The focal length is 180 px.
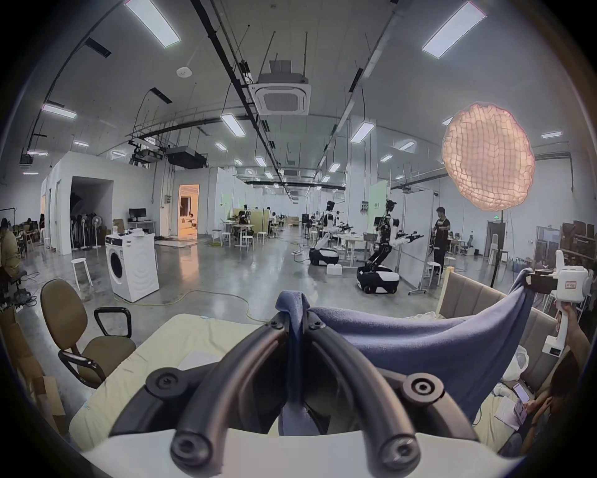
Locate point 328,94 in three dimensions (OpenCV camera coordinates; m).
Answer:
(0.928, -4.499, 4.202)

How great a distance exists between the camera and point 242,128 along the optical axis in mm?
3848

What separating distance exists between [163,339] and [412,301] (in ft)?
9.84

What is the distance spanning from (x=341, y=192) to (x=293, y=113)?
16.267 ft

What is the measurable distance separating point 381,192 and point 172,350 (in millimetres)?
4328

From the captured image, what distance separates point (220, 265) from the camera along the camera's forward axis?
3.65 m

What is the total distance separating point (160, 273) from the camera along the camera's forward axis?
271.6 cm

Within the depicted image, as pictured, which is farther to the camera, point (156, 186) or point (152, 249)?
point (156, 186)

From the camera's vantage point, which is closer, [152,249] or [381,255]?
[152,249]

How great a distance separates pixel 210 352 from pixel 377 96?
6.48m

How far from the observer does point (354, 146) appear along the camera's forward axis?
571.4 cm

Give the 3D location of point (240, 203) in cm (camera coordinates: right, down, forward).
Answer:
(-240.7, -152.2, 696.7)

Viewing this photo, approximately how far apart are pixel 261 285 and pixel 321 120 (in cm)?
626.3

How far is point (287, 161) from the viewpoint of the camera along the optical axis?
7.68 metres

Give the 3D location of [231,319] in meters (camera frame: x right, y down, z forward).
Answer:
(-0.753, 0.896, 1.764)

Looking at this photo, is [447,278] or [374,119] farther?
[374,119]

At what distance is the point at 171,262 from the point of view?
3.40 meters

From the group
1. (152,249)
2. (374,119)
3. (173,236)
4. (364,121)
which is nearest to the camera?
(152,249)

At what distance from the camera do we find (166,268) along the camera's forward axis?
301.0 cm

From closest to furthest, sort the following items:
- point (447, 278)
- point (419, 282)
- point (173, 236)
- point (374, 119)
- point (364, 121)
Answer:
point (447, 278) < point (419, 282) < point (364, 121) < point (374, 119) < point (173, 236)

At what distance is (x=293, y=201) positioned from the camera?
7.45 m

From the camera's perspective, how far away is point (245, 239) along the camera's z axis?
566.4 centimetres

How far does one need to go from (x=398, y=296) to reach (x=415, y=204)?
1711 millimetres
